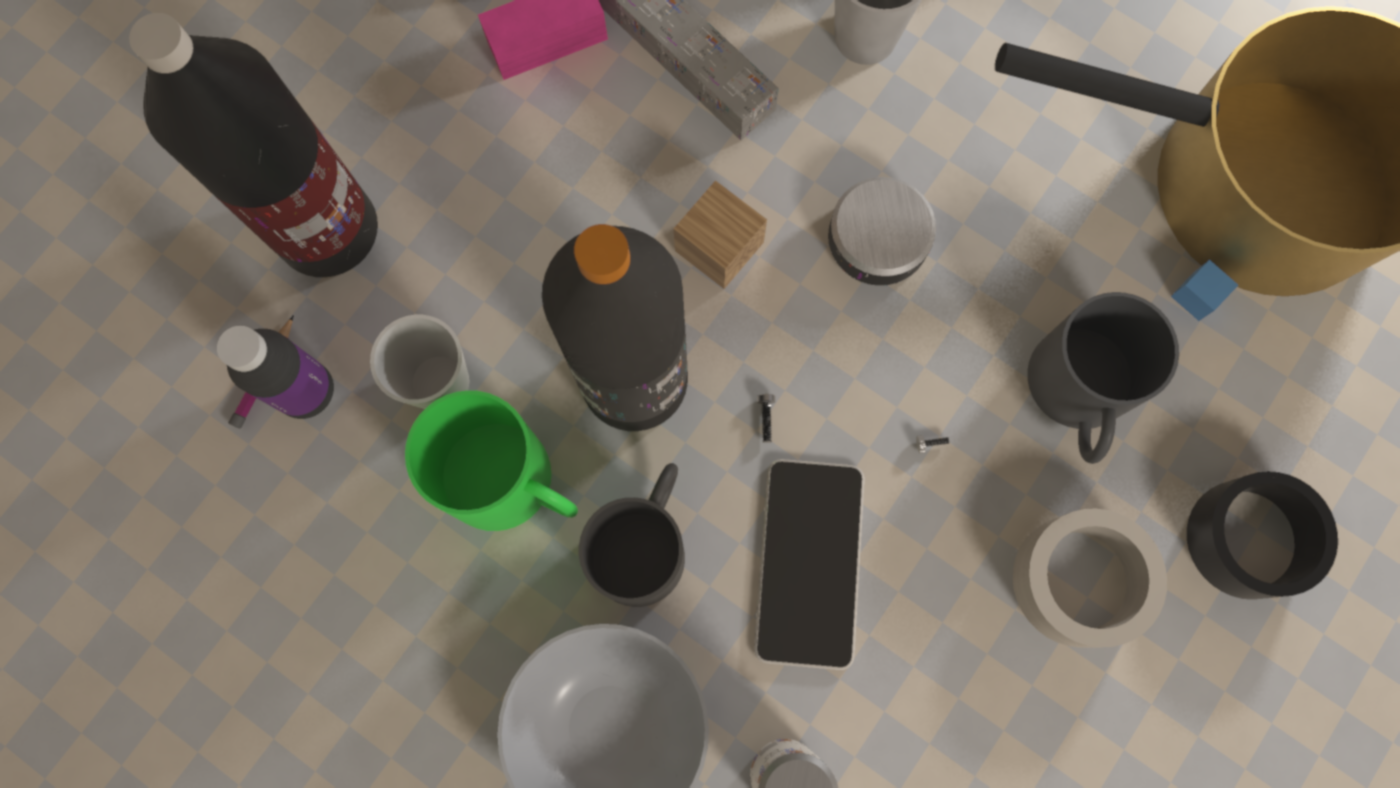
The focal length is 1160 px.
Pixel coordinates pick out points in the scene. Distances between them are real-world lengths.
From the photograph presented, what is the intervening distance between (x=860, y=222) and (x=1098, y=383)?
23.3 centimetres

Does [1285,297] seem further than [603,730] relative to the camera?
Yes

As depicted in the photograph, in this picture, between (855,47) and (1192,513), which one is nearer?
(1192,513)

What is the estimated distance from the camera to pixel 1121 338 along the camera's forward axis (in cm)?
93.2

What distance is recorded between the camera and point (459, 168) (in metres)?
0.987

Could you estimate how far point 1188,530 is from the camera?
91.4 cm

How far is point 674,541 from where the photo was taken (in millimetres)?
913

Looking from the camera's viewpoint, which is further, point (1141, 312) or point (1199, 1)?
point (1199, 1)

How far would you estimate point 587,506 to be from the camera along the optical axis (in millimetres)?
924

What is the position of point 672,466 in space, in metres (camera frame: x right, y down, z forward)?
(-0.021, 0.054, 0.869)

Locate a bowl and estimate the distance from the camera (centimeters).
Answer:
(603, 714), 88.5 centimeters

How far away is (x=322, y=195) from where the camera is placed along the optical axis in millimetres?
851

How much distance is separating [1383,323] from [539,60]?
29.12 inches

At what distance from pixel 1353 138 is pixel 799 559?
596mm

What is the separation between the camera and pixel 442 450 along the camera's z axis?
90.8cm

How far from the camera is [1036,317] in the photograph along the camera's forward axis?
957 mm

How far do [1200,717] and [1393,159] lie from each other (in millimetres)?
490

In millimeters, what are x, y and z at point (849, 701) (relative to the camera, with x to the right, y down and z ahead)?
(115, 236, 890)
